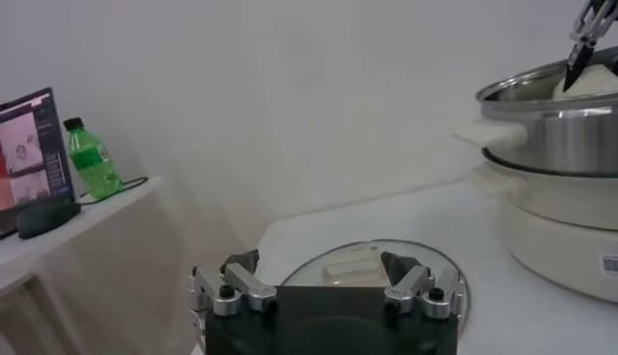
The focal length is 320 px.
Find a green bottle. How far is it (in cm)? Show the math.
Location: (93, 159)
Edges: (69, 119), (109, 195)
Size in pixels = √((109 - 69)² + (195 - 119)²) = 86 px
Actual size ≈ 16.7 cm
Depth = focal length × actual size / size in pixels = 320 × 16.7 / 86 = 62.1 cm
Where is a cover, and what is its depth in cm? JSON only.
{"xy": [366, 265], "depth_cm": 42.8}
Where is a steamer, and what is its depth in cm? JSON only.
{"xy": [560, 135], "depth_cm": 29.5}
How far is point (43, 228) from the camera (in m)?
0.52
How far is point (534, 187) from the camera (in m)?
0.34
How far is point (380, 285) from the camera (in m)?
0.42
